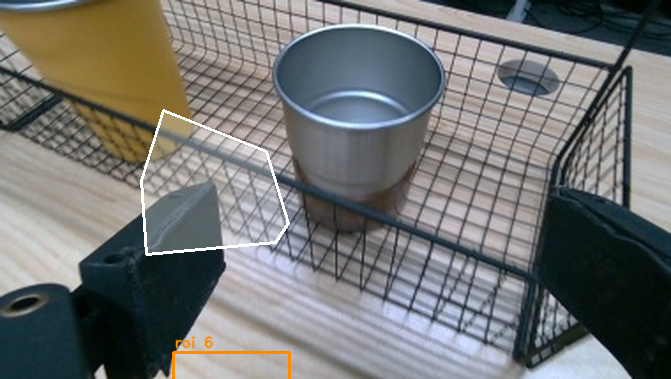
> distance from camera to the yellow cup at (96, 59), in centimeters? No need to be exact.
19
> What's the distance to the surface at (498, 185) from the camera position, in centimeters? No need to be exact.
24
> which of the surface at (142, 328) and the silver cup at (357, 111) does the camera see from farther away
silver cup at (357, 111)
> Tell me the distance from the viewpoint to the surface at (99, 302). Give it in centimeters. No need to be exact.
6
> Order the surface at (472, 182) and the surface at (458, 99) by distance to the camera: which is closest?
surface at (472, 182)
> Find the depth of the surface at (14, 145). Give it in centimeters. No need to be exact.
28
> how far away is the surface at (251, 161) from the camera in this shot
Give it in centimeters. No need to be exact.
26
